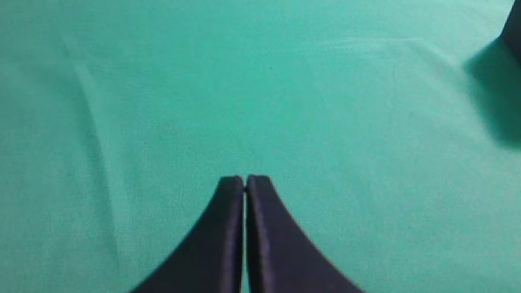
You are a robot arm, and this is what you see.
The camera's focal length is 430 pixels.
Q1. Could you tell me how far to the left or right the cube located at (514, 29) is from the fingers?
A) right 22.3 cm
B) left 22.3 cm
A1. A)

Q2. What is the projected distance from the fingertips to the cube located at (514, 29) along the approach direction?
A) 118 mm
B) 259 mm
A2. B)

